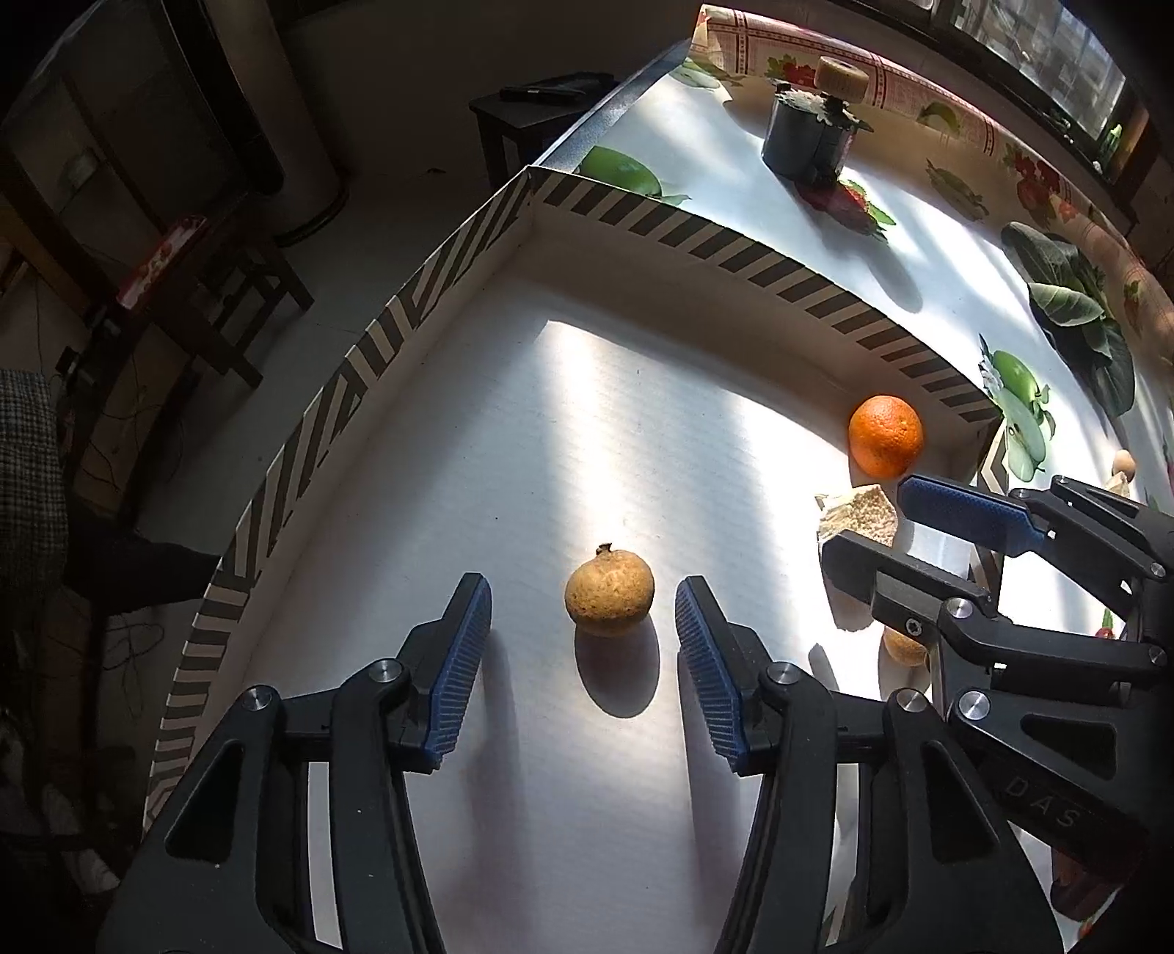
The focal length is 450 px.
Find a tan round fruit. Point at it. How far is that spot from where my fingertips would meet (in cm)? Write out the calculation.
Where the fingertips would meet: pixel (580, 597), depth: about 13.1 cm
Tan round fruit: pixel (609, 591), depth: about 10.8 cm
Ahead = object depth - fingertip depth = 10.8 - 13.1 = -2.3 cm
Right of the fingertips: about 0.7 cm
Down from the fingertips: about -0.7 cm
Total distance = sqrt(ahead^2 + right^2 + down^2) = sqrt((-2.3)^2 + 0.7^2 + (-0.7)^2) = 2.5 cm
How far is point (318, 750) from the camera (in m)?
0.061
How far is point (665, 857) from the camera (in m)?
0.106
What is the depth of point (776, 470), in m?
0.149
